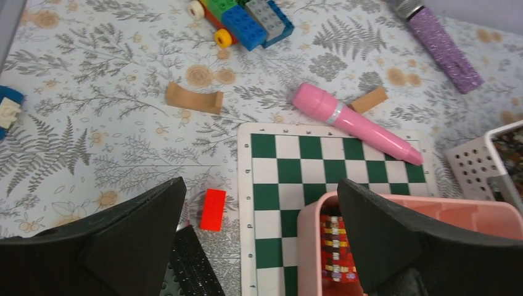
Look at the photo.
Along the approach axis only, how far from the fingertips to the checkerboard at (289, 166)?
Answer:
About 0.152 m
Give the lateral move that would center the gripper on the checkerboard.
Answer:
0.041 m right
